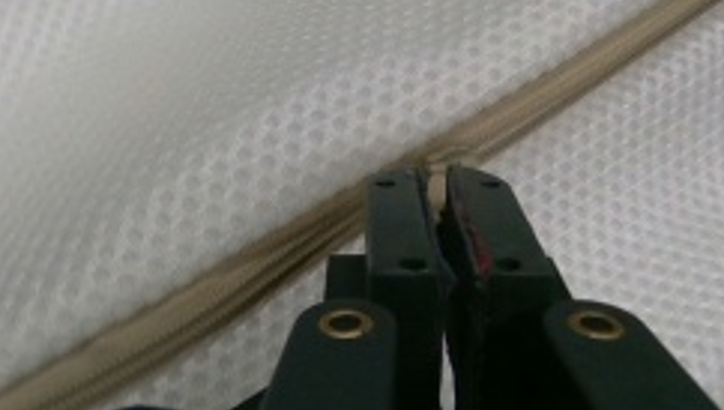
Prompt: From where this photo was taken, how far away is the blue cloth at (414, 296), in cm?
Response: I don't see the blue cloth anywhere in the frame.

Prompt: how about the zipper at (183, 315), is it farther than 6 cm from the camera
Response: yes

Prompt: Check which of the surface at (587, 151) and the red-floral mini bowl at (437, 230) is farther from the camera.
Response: I can't answer that: there isn't a red-floral mini bowl in the photo.

